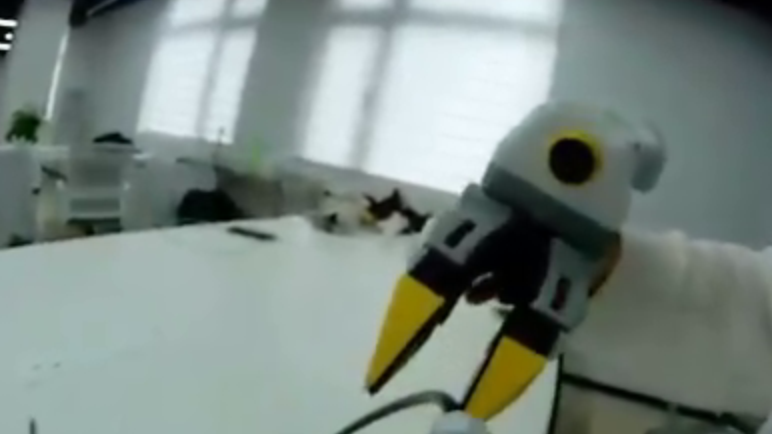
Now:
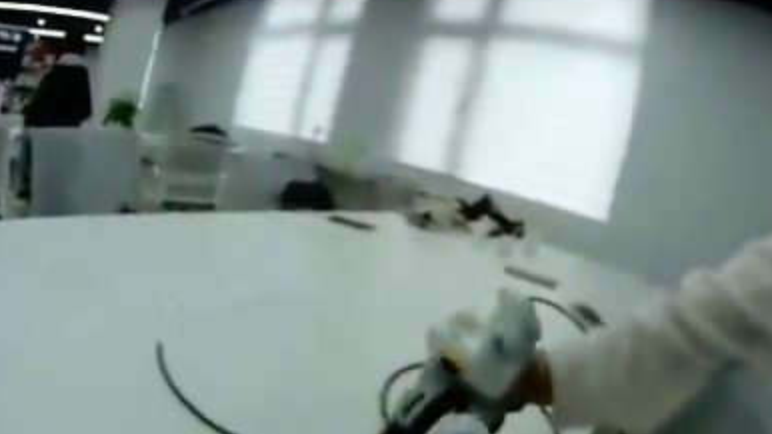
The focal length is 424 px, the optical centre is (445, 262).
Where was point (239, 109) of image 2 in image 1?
[143, 113]
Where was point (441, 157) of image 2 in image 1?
[347, 151]
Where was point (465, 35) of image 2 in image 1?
[372, 23]
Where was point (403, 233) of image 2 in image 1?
[308, 239]
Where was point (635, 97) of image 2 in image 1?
[549, 80]
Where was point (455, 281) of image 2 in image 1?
[363, 293]
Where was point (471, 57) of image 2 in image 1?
[378, 46]
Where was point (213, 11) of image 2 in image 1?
[117, 11]
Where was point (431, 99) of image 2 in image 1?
[336, 91]
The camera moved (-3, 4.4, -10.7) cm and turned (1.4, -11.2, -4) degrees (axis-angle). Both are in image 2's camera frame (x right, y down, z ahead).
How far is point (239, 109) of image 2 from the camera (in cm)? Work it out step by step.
Match in image 1: (143, 113)
Lens distortion: too large to triangulate
Depth by eye: about 386.9 cm
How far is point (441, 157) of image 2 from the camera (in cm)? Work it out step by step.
Match in image 1: (347, 151)
Lens distortion: small
With the camera's turn undone = (347, 151) rotated by (-1.4, 11.2, 4) degrees = (439, 161)
Shift in y = 161 - 157 = 4 px, too small to triangulate
Depth by eye: about 290.0 cm
